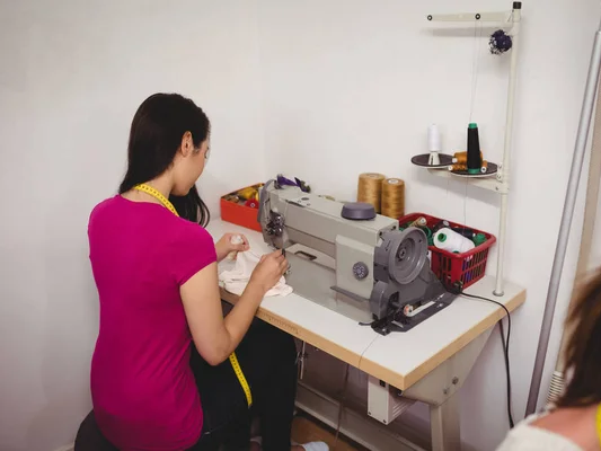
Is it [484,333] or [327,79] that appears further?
[327,79]

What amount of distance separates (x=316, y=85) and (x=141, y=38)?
2.09ft

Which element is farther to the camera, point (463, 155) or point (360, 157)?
point (360, 157)

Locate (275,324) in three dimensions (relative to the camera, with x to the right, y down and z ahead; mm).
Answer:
(-69, 273, 1669)

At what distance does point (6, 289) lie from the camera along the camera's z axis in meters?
1.96

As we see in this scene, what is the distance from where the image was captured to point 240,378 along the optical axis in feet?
5.68

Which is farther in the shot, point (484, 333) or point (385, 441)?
point (385, 441)

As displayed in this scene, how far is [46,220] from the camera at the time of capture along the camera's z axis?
200 cm

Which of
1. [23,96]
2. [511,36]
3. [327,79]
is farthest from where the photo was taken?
[327,79]

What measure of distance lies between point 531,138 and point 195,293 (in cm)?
101

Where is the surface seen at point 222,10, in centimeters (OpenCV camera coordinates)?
(-29, -81, 226)

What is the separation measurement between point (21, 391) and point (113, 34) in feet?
4.14

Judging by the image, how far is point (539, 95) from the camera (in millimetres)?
1636

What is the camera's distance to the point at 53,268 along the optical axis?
6.76ft

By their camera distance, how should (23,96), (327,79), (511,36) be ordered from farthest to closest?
(327,79) → (23,96) → (511,36)

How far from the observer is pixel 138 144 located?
149 cm

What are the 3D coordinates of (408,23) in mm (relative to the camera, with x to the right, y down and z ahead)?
(336, -628, 1873)

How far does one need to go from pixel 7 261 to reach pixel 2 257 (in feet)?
0.06

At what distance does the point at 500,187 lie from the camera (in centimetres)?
160

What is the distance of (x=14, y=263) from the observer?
1.96 metres

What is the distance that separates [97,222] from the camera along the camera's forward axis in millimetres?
1509

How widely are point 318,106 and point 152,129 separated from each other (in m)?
0.92

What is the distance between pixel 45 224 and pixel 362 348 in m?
1.16
